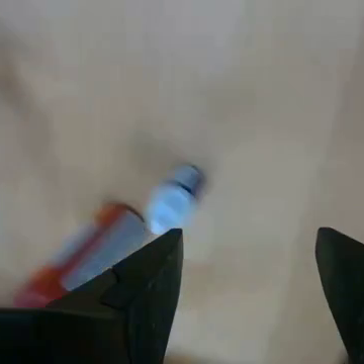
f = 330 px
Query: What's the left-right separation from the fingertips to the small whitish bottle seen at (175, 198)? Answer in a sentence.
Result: To line the gripper up with the small whitish bottle seen at (175, 198), it needs to move 2.6 centimetres left.
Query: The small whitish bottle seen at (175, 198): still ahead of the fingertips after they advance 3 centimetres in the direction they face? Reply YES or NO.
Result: YES
